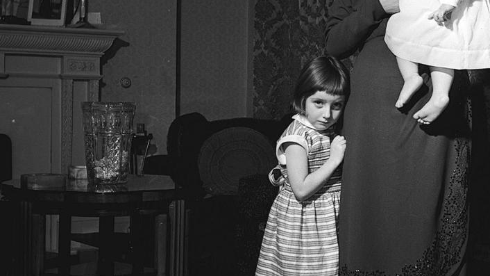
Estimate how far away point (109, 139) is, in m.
2.896
